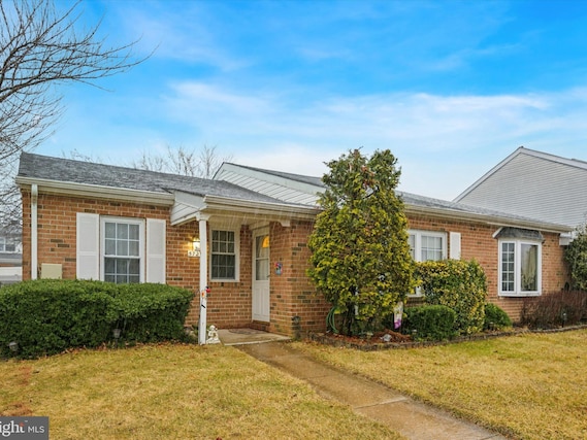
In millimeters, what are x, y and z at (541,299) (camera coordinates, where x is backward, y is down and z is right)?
(-12006, 2160, 6736)

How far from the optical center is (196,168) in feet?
106

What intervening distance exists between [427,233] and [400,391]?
21.6 feet

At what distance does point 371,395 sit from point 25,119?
22.4ft

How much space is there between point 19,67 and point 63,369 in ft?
13.7

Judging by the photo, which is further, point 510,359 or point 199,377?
point 510,359

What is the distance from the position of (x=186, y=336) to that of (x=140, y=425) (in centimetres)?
391

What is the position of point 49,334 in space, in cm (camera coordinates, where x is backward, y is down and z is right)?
(-679, 170, -363)

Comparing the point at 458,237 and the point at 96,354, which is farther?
the point at 458,237

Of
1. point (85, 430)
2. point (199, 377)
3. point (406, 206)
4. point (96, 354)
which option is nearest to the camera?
point (85, 430)

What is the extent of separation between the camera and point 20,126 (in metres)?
7.42

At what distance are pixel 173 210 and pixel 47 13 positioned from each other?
411 centimetres

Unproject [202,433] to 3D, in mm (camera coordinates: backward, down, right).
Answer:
(-3949, 1865, -792)

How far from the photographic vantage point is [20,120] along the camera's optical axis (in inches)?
293

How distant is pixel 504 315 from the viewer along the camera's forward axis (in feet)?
35.0

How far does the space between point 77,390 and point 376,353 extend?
448 cm

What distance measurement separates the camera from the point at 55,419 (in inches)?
166

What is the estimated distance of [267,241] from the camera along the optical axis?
10046 millimetres

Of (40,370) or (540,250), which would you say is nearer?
(40,370)

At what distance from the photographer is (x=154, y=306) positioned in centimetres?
740

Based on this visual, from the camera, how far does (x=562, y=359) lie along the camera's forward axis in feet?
24.6

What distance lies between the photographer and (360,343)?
314 inches

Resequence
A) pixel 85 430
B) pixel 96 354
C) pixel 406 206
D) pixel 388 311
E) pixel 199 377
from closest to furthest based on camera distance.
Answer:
pixel 85 430 → pixel 199 377 → pixel 96 354 → pixel 388 311 → pixel 406 206
